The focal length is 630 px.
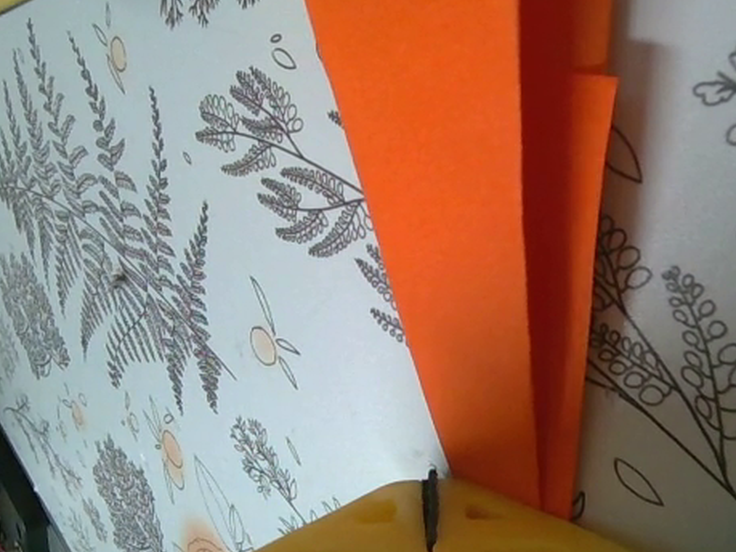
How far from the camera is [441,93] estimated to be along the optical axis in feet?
0.231

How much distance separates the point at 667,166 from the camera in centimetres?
5.8

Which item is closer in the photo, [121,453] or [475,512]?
[475,512]

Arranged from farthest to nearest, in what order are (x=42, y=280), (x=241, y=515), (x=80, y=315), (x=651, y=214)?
(x=42, y=280), (x=80, y=315), (x=241, y=515), (x=651, y=214)

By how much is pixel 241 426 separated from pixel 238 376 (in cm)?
1.2

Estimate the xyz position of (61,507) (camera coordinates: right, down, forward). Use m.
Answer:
(-0.137, 0.104, 0.293)

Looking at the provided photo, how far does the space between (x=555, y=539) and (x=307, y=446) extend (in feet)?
0.200

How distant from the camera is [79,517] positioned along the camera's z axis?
271mm

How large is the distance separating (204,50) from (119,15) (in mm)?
36

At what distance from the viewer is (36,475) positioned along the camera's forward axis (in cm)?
31.9

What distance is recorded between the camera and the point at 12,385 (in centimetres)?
31.0

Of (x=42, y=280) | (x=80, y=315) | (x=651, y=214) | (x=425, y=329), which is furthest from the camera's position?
(x=42, y=280)

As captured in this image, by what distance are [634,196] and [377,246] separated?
0.040m

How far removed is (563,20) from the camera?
0.060 meters

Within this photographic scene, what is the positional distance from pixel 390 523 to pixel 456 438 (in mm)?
15

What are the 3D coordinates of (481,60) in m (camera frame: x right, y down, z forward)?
(0.012, -0.023, 0.066)

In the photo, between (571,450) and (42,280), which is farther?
(42,280)

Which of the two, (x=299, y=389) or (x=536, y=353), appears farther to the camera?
(x=299, y=389)

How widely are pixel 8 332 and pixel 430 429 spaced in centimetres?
25.4

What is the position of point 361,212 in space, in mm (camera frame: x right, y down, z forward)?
(-1, -9, 93)

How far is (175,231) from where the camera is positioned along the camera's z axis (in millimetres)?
141

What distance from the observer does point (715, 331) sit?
0.058 m

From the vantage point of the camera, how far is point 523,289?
70mm
